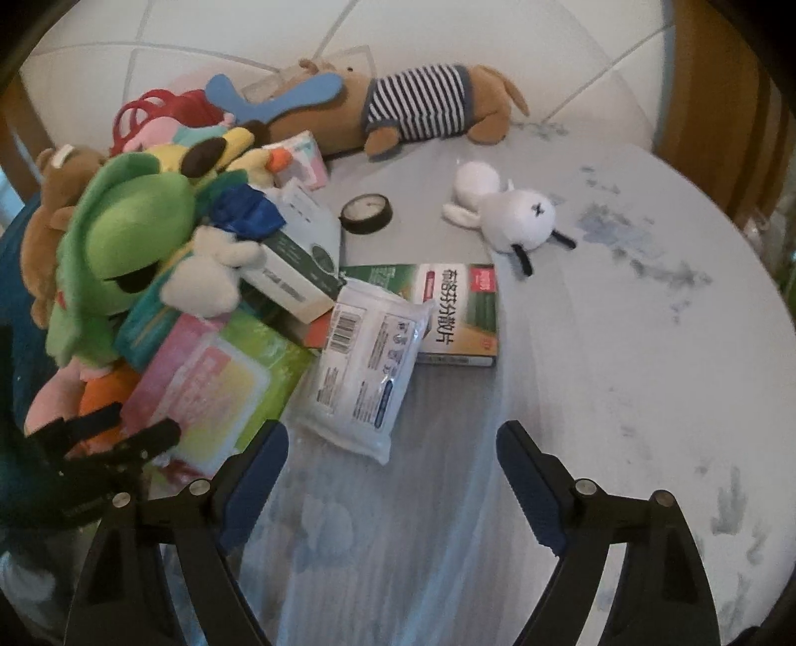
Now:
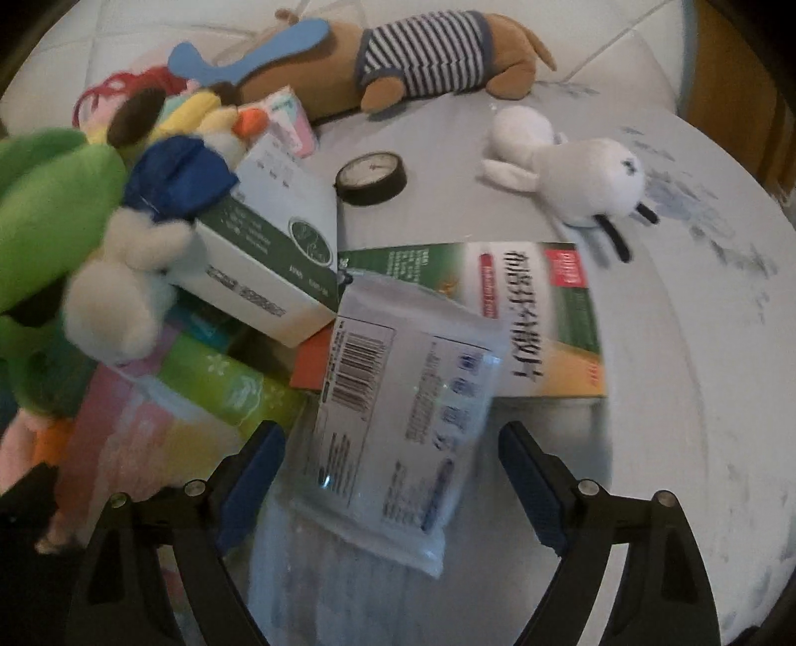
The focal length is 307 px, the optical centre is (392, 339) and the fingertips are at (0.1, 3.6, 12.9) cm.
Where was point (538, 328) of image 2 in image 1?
[455, 315]
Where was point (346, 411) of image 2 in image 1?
[337, 354]
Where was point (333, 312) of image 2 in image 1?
[333, 301]
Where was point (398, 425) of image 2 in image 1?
[364, 361]
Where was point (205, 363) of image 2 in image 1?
[252, 327]
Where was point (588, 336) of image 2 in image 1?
[488, 321]
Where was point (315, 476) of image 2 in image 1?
[315, 395]
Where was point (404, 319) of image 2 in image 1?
[372, 304]
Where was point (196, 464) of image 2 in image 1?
[240, 390]
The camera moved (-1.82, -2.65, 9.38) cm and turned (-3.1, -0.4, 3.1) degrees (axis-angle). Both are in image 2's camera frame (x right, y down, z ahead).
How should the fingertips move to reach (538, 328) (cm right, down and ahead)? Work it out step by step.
Same point in image 1: (455, 315)
Lens distortion: too large to triangulate
Depth ≈ 12.6 cm
Right of the camera ≈ 6.5 cm
Down from the camera ≈ -0.5 cm
From the fingertips = (right, down, depth) - fingertips = (6.5, -0.5, 12.6) - (0.1, 3.6, 12.9) = (6.4, -4.1, -0.3) cm
Between the fingers? no
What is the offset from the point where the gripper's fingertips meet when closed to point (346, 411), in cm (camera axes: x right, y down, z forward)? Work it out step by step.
Same point in image 1: (337, 354)
Lens distortion: small
Corrected for the turn = (337, 354) rotated by (3.1, 0.4, -3.1) degrees = (340, 340)
Disparity in y = 340 - 411 = -71 px
Pixels from centre = 340 - 339 = 1 px
Depth = (focal length · move down - pixels from centre · move ahead) / disparity = (307 · (-2.65) - 1 · 9.38) / (-71) = (-813.55 - 9.38) / (-71) = -822.93 / (-71) = 11.6 cm
Right of the camera = (x - centre x) · depth / focal length = (346 - 392) · 11.6 / 307 = -1.7 cm
Down from the camera = (y - centre y) · depth / focal length = (411 - 339) · 11.6 / 307 = 2.7 cm
From the fingertips = (right, down, depth) - fingertips = (-1.7, 2.7, 11.6) - (0.1, 3.6, 12.9) = (-1.8, -0.9, -1.3) cm
Between the fingers? maybe
